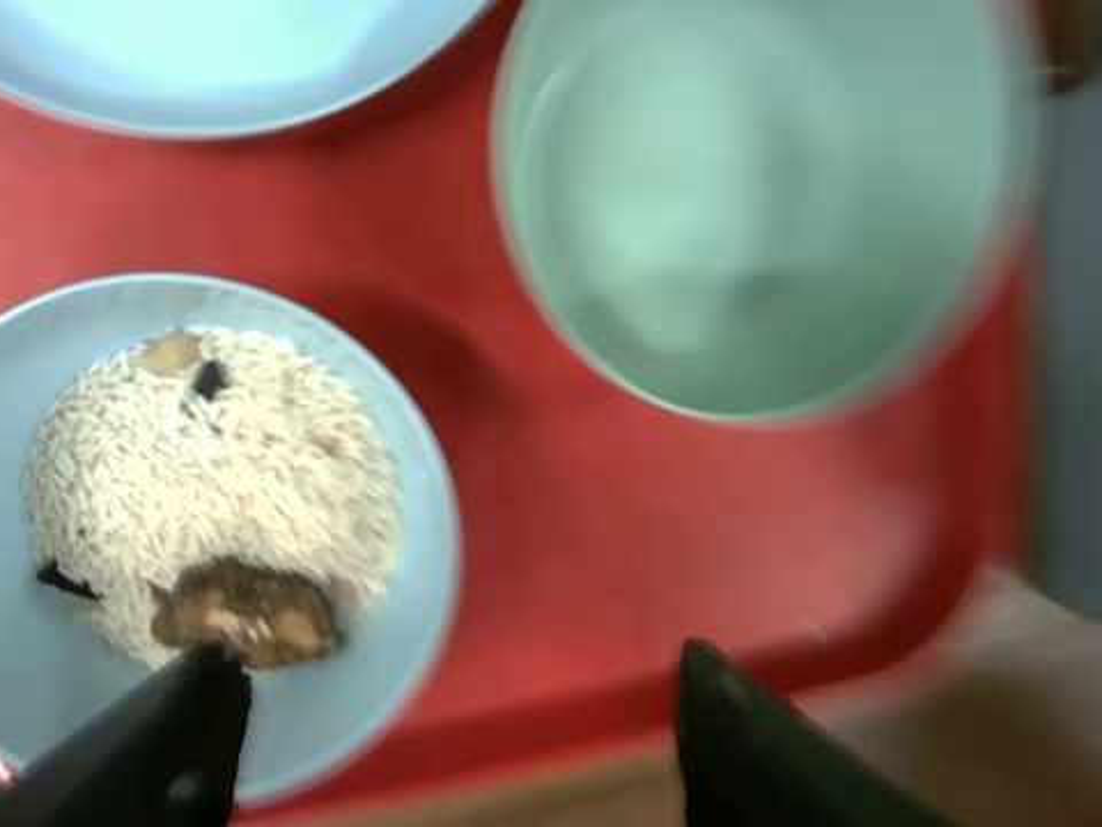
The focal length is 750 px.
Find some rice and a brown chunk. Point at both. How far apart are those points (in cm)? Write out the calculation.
Rice: pixel (175, 478), depth ≈ 19.4 cm
Brown chunk: pixel (242, 607), depth ≈ 18.4 cm
Difference across the image ≈ 3.7 cm
Depth difference = 19.4 - 18.4 = 1.0 cm
Total distance = sqrt(difference across the image^2 + depth difference^2) = sqrt(3.7^2 + 1.0^2) = 3.8 cm
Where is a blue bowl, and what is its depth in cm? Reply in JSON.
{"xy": [17, 669], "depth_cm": 17.4}
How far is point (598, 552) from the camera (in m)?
0.22
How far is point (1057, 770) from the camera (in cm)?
26.5
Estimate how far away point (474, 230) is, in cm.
19.9
